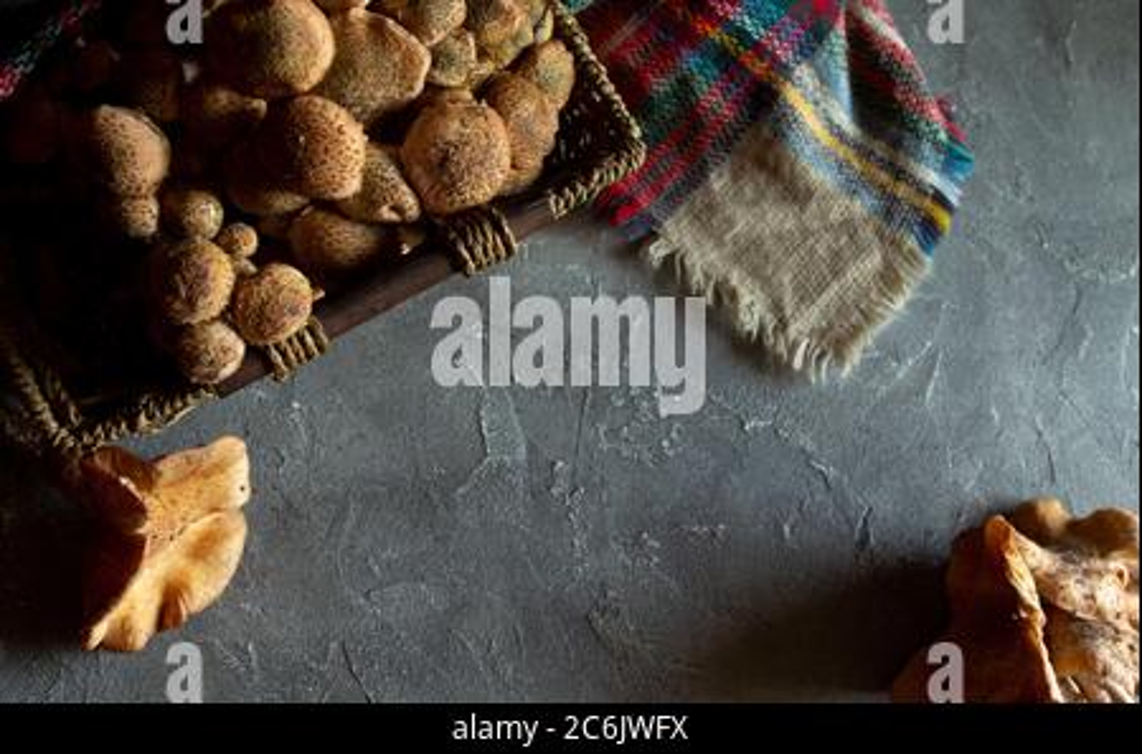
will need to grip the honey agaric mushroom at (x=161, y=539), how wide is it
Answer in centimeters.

7.6 centimeters.

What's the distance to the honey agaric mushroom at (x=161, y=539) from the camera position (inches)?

31.5 inches.

